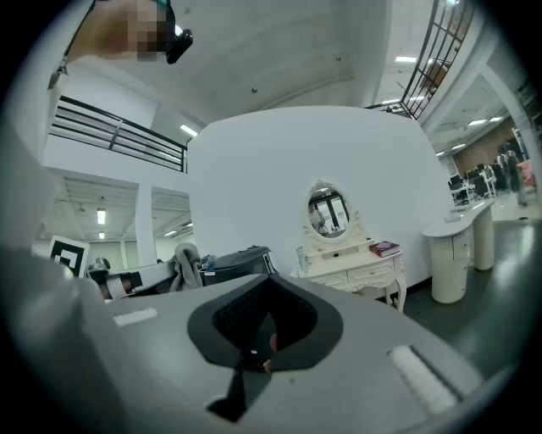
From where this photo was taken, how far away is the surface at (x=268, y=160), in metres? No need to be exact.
1.70
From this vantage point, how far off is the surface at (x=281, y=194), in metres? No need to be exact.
1.58
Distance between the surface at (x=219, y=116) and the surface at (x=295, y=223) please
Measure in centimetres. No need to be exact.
453
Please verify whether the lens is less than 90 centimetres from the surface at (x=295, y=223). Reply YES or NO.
NO
